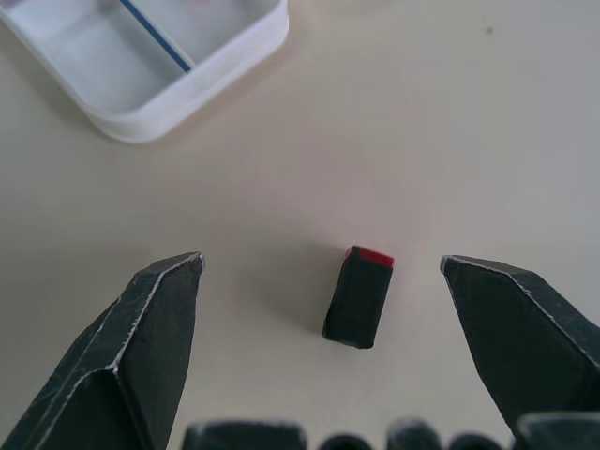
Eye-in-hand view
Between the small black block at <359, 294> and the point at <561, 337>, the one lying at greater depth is the small black block at <359, 294>.
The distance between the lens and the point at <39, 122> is thirteen centimetres.
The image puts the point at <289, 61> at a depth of fifteen centimetres.
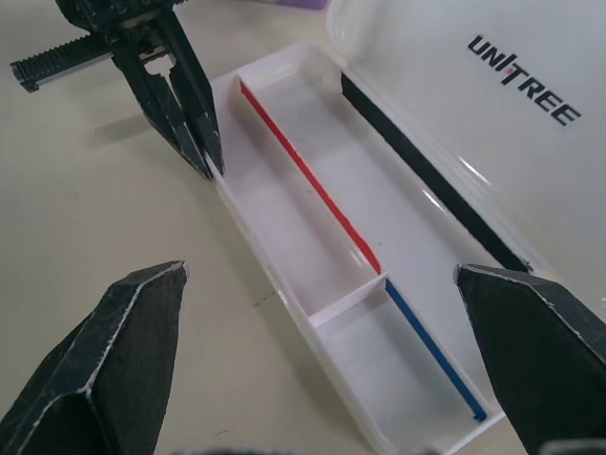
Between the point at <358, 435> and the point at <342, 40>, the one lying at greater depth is the point at <342, 40>.
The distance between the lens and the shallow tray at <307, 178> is twenty centimetres.
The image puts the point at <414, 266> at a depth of eighteen centimetres.
